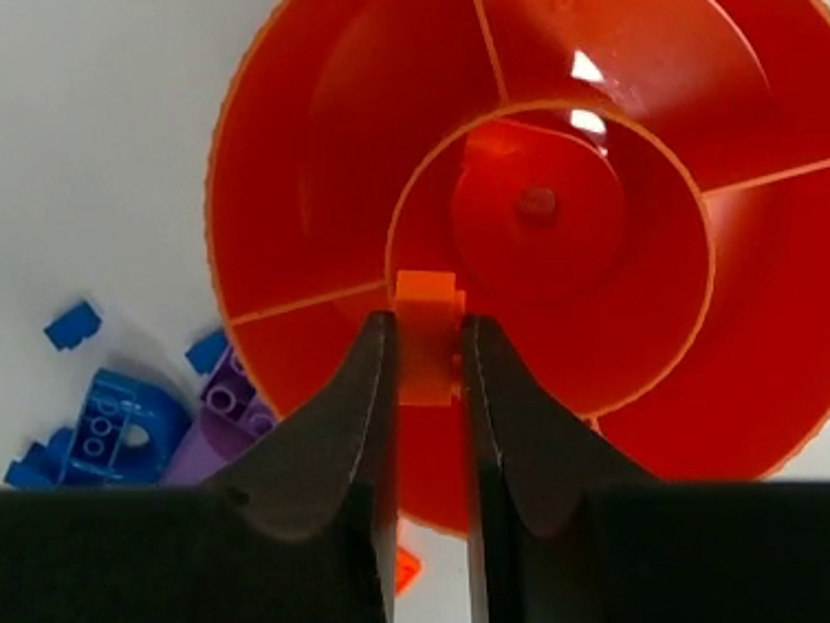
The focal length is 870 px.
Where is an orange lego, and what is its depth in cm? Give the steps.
Position in the image: (428, 304)
Endpoints: (429, 271), (429, 406)
Apparent size = 406 − 271 = 135 px
True size ≈ 2.3 cm
Depth = focal length × true size / apparent size = 870 × 2.3 / 135 = 14.8 cm
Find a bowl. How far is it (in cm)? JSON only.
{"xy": [780, 326], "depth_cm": 20.8}
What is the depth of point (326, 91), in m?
0.212
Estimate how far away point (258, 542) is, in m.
0.042
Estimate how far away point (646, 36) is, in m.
0.221
